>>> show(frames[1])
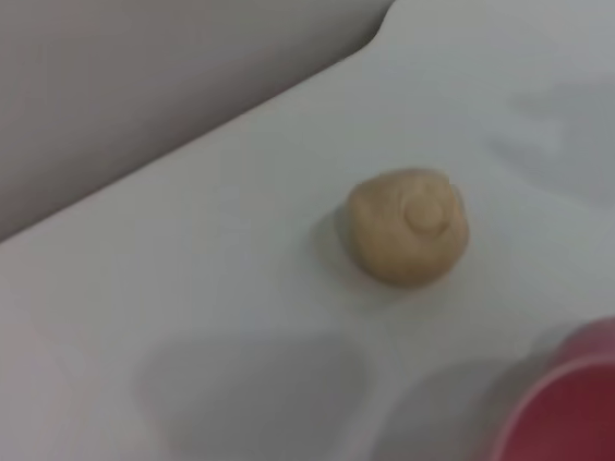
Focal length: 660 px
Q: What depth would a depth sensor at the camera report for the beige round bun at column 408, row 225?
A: about 11.8 inches
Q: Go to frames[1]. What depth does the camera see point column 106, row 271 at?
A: about 12.8 inches
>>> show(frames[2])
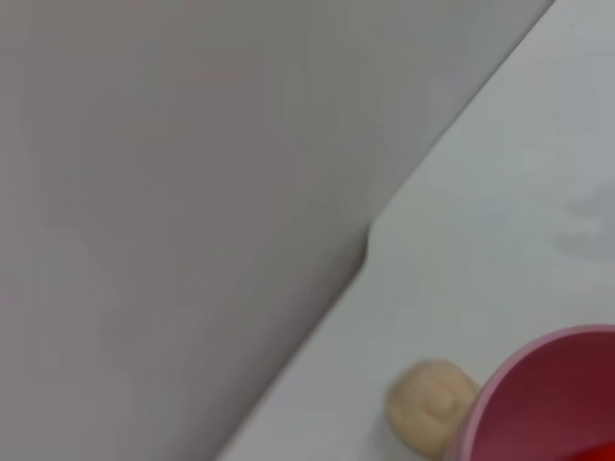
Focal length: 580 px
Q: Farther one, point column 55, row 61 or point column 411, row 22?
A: point column 411, row 22
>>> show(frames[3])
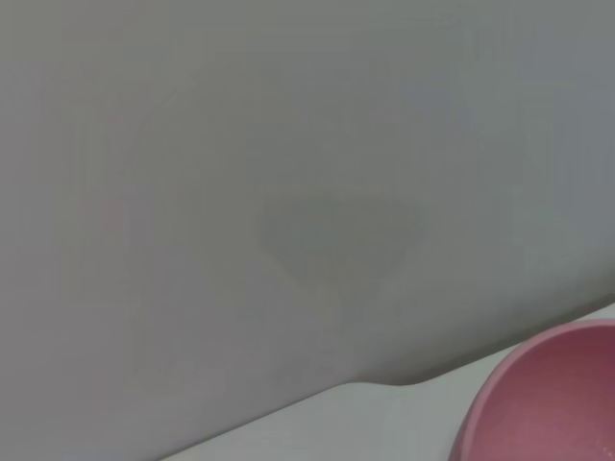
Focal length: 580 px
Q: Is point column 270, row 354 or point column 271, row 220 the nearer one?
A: point column 271, row 220
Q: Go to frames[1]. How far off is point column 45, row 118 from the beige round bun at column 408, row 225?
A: about 7.3 inches
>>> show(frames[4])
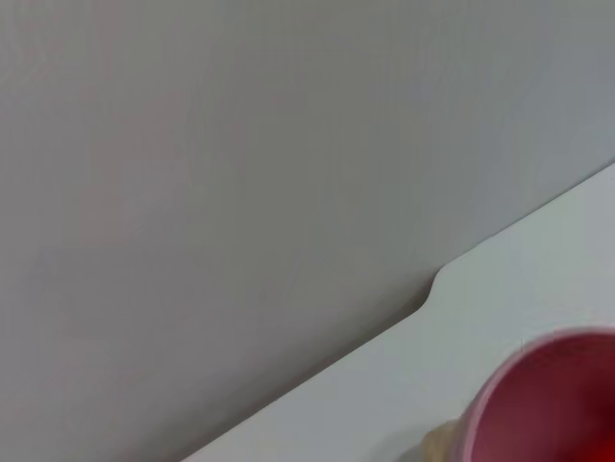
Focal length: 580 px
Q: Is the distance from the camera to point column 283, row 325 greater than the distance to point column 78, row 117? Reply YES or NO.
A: YES
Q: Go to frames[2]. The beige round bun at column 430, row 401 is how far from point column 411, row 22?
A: about 11.8 inches
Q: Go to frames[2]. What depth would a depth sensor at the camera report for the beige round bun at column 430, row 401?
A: about 13.7 inches
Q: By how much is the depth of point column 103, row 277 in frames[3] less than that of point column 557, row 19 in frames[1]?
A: 4.8 inches
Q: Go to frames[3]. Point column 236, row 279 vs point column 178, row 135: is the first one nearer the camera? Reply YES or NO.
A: NO
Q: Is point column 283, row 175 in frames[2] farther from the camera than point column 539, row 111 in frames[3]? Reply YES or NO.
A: YES
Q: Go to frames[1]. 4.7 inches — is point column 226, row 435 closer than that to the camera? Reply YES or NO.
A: NO
